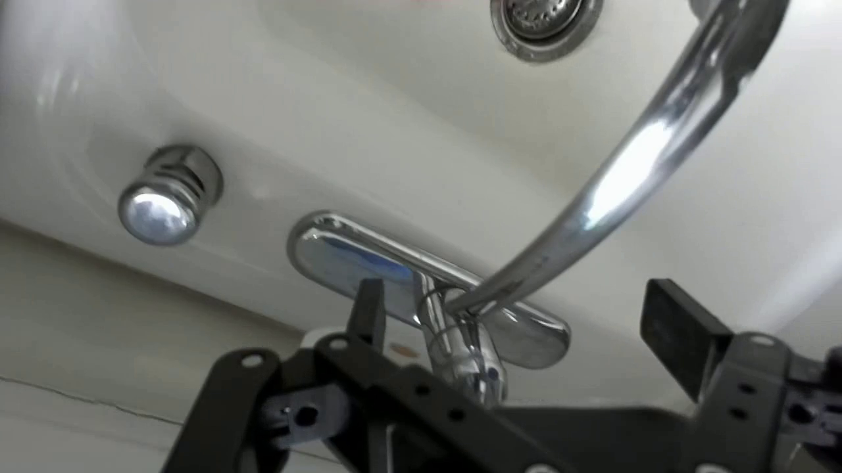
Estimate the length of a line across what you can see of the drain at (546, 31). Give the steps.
Actual size ≈ 10.0 cm
Edge pixels: (495, 31), (591, 31)
Apparent size = 591 - 495 = 96 px
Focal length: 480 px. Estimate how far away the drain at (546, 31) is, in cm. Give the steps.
Distance from the camera = focal length * actual size / apparent size = 480 * 10.0 / 96 = 50.0 cm
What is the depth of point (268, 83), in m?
0.31
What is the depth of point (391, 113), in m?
0.46
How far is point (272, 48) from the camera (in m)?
0.41
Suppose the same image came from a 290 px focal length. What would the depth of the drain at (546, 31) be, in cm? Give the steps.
Distance from the camera = focal length * actual size / apparent size = 290 * 10.0 / 96 = 30.2 cm
